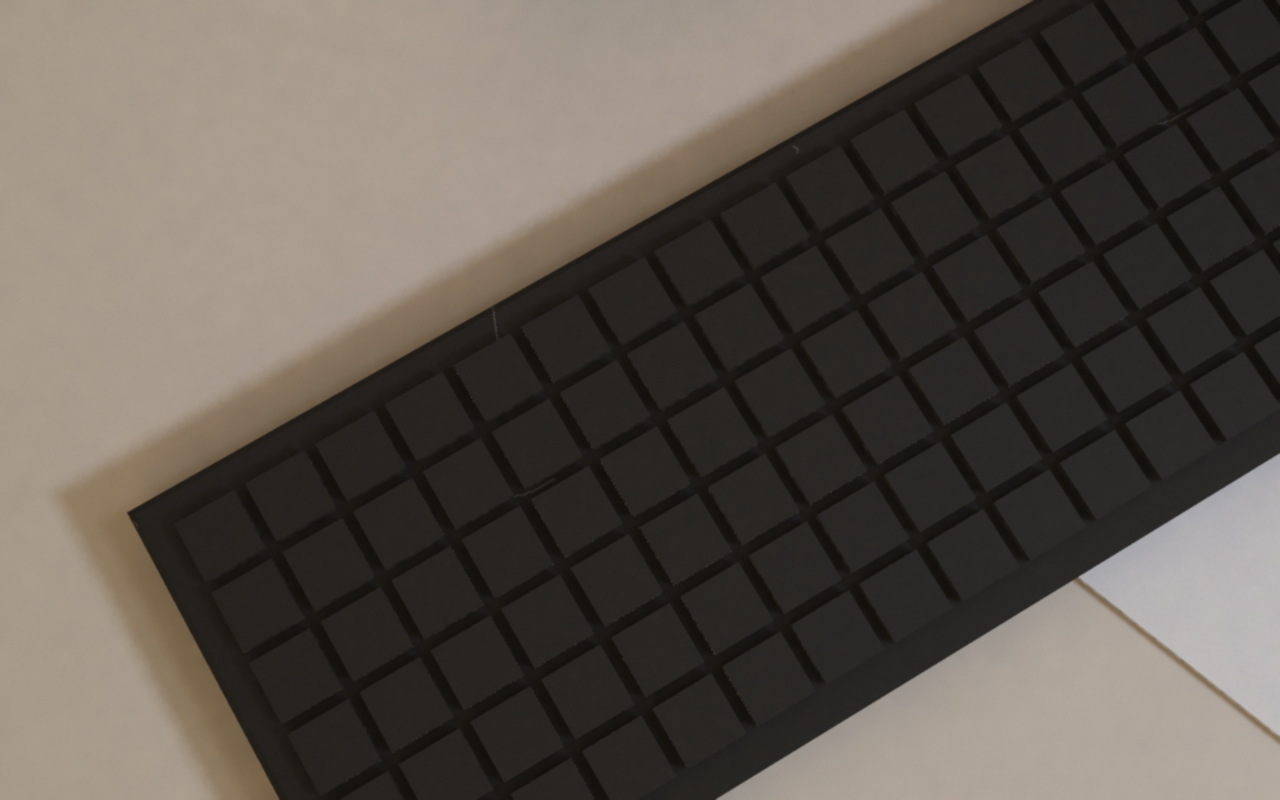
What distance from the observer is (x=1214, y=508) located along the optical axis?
389 mm

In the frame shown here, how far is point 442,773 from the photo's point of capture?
35.9 centimetres

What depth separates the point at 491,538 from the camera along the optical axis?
36.9 centimetres

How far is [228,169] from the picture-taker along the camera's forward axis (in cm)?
40.7

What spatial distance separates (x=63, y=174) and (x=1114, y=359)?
0.272 m

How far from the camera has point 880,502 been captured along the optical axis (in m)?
0.372

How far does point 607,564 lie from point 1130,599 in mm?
131

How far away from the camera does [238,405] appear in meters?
0.395

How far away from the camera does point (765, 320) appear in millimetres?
380

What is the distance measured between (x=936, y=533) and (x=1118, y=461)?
0.047 metres

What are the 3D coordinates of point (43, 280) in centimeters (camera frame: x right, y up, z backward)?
(-15.4, 3.1, -40.1)

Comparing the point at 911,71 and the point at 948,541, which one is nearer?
the point at 948,541

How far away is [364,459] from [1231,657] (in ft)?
0.714

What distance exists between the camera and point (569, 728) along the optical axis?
1.185 ft

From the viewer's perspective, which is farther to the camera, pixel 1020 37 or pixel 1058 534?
pixel 1020 37

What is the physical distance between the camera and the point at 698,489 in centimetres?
37.5

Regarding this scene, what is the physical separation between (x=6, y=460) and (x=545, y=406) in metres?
0.138

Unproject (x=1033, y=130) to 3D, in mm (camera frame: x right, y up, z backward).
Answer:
(99, 68, -390)

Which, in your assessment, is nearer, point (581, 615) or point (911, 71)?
point (581, 615)

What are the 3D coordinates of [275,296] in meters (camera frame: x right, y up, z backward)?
(-0.094, 0.027, -0.400)

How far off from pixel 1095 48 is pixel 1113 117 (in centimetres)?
1.9
